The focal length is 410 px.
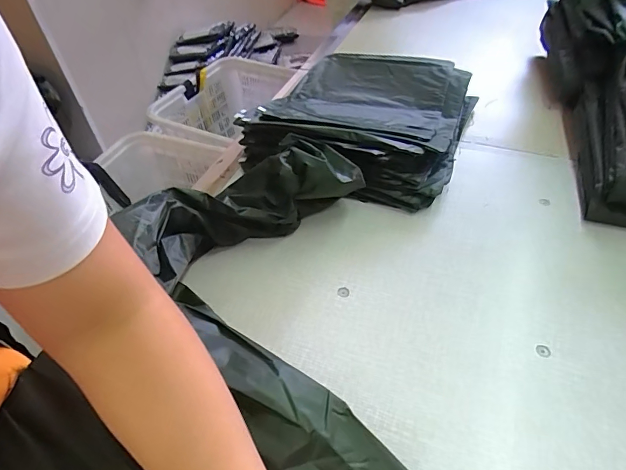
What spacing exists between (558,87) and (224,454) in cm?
81.2

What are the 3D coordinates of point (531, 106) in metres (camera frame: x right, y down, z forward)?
(0.415, -0.244, 0.769)

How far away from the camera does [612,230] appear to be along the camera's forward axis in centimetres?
54.1

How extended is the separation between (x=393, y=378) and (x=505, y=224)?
0.927 feet

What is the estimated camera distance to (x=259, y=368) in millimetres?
332

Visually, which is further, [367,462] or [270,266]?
[270,266]

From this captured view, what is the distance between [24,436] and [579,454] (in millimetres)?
508

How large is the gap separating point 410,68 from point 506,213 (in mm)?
355

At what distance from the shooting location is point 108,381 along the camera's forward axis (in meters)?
0.255

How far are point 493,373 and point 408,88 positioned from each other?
516 mm

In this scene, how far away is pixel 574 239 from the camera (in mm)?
531

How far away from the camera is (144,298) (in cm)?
27.6

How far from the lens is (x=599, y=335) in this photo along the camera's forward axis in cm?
43.9

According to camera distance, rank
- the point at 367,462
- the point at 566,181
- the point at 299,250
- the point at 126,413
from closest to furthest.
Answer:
the point at 126,413 → the point at 367,462 → the point at 299,250 → the point at 566,181

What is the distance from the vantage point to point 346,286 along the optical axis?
1.613 feet

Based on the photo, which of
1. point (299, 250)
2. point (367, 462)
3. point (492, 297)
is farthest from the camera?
point (299, 250)

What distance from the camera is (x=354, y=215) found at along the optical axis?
1.898ft

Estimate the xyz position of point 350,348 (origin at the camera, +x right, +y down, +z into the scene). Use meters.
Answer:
(0.040, 0.122, 0.436)

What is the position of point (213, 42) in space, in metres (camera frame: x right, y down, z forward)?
(-0.499, -0.967, 2.034)

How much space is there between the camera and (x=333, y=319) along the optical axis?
46.0 cm

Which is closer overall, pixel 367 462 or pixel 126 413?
pixel 126 413

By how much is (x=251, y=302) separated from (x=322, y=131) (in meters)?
0.268

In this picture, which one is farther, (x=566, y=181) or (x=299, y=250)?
(x=566, y=181)
